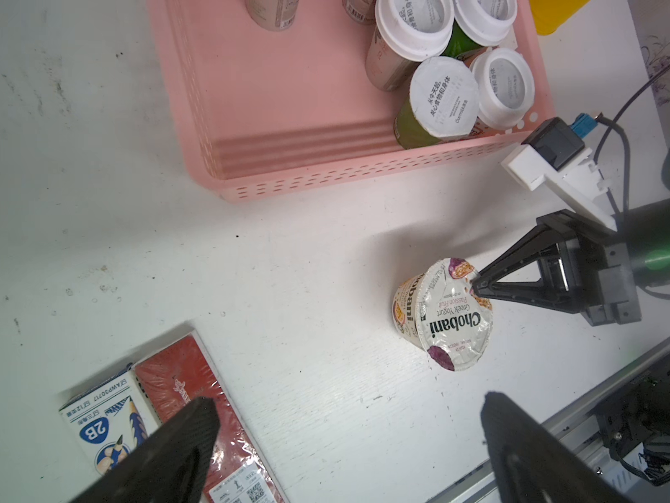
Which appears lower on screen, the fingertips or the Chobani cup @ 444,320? the fingertips
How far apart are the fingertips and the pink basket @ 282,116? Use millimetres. 263 mm
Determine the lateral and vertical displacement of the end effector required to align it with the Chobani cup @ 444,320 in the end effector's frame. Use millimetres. 80 mm to the right and 73 mm down
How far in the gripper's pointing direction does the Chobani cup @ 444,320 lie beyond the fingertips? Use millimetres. 127 mm
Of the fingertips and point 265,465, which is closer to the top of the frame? the fingertips
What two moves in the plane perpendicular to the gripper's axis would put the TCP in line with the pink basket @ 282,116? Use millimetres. 69 mm to the left and 71 mm up
